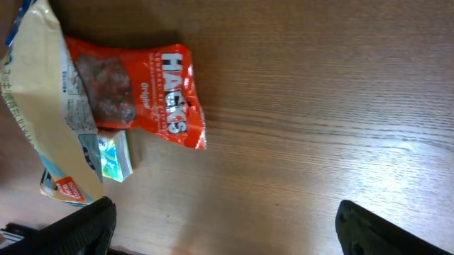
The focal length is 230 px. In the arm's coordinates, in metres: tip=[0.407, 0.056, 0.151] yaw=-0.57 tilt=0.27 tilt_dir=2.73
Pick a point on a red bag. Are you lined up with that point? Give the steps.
Red bag: pixel (137, 81)
Spot straight below the gripper: (268, 92)
Offset right in the picture ≈ -0.123 m
Offset up in the picture ≈ 0.012 m
Picture right, in the arm's axes = (cos(yaw), sin(yaw)) = (cos(-0.57), sin(-0.57)) = (0.842, -0.540)
Picture up, in the arm's axes = (-sin(yaw), cos(yaw)) = (0.540, 0.842)
Move = offset right × picture right + offset up × picture up = -0.123 × (0.842, -0.540) + 0.012 × (0.540, 0.842) = (-0.097, 0.077) m
Target = tip + move = (0.407, 0.056) + (-0.097, 0.077) = (0.310, 0.133) m
Length of the move = √((-0.097)² + 0.077²) = 0.124 m
Lined up (within 0.02 m)? 0.124 ≥ 0.02, so no
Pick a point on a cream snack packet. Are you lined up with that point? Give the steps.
Cream snack packet: pixel (43, 92)
Spot straight below the gripper: (268, 92)
Offset right in the picture ≈ -0.210 m
Offset up in the picture ≈ 0.003 m
Picture right, in the arm's axes = (cos(yaw), sin(yaw)) = (cos(-0.57), sin(-0.57)) = (0.842, -0.540)
Picture up, in the arm's axes = (-sin(yaw), cos(yaw)) = (0.540, 0.842)
Move = offset right × picture right + offset up × picture up = -0.210 × (0.842, -0.540) + 0.003 × (0.540, 0.842) = (-0.175, 0.116) m
Target = tip + move = (0.407, 0.056) + (-0.175, 0.116) = (0.232, 0.172) m
Length of the move = √((-0.175)² + 0.116²) = 0.210 m
Lined up (within 0.02 m)? 0.210 ≥ 0.02, so no
